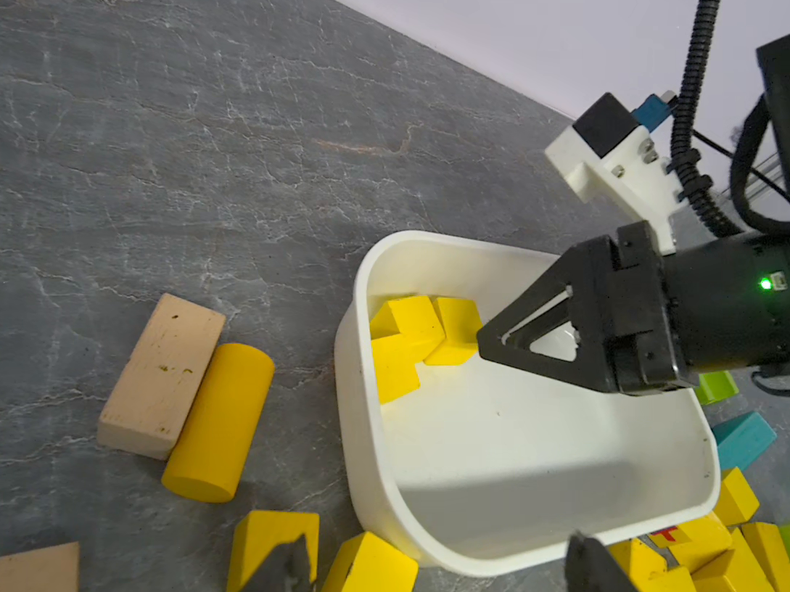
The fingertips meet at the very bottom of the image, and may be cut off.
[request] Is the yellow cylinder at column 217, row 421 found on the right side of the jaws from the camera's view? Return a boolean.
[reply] False
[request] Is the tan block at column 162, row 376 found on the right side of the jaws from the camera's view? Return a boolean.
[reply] False
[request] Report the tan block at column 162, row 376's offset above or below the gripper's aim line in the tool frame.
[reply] Down: 3.5 centimeters.
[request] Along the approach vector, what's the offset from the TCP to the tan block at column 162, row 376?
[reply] 10.7 centimeters.
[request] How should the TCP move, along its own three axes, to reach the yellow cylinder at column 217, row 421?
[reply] Left: 9.0 centimeters; down: 5.3 centimeters; forward: 10.2 centimeters.
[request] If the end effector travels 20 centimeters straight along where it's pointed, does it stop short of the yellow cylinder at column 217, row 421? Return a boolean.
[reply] False
